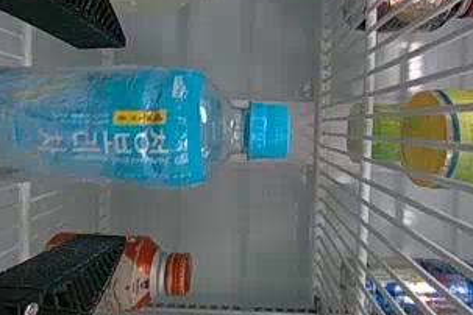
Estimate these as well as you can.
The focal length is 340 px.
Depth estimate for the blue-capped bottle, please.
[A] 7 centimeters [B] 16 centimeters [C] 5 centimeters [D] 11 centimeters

B

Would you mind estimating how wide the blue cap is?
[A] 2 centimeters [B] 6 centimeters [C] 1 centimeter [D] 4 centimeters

A

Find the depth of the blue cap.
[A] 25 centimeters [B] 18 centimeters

B

